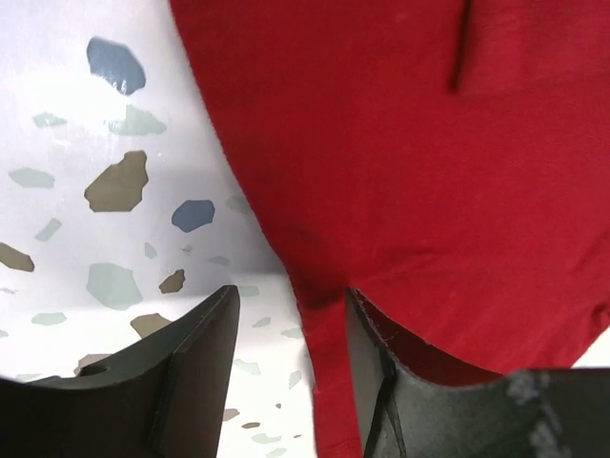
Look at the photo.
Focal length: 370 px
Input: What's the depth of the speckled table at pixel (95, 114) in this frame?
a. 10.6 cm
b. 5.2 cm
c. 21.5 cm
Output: a
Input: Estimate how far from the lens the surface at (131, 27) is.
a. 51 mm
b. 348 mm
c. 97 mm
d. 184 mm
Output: c
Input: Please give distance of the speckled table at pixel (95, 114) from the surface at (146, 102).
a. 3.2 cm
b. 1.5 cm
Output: b
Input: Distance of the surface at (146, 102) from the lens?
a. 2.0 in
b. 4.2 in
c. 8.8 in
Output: b
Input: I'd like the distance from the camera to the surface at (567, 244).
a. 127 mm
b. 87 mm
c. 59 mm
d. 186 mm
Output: d
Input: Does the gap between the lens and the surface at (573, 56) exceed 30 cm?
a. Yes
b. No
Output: b
